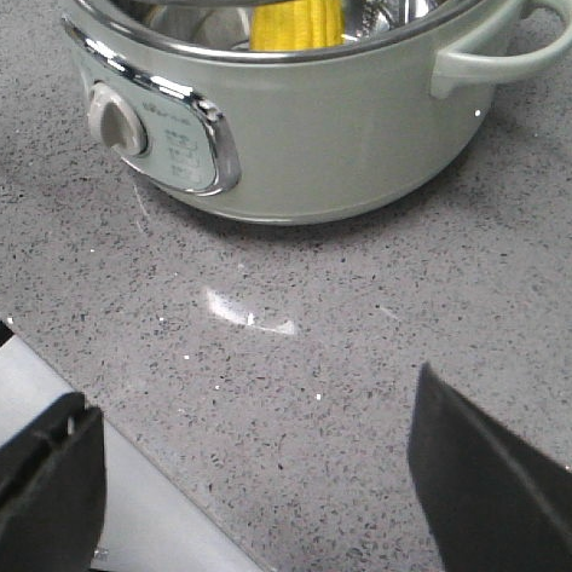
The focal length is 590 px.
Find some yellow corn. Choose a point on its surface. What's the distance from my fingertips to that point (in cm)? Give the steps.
Where the fingertips would meet: at (256, 431), depth ≈ 11.7 cm
Yellow corn: at (308, 22), depth ≈ 31.7 cm
Ahead = object depth − fingertip depth = 31.7 − 11.7 = 20.0 cm
Right of the fingertips ≈ 3.3 cm
Down from the fingertips ≈ -16.2 cm
Total distance = √(ahead² + right² + down²) = √(20.0² + 3.3² + (-16.2)²) = 25.9 cm
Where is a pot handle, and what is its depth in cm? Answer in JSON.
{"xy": [458, 67], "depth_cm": 25.1}
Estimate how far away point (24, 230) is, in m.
0.377
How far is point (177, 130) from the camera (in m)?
0.274
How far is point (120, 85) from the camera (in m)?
0.277
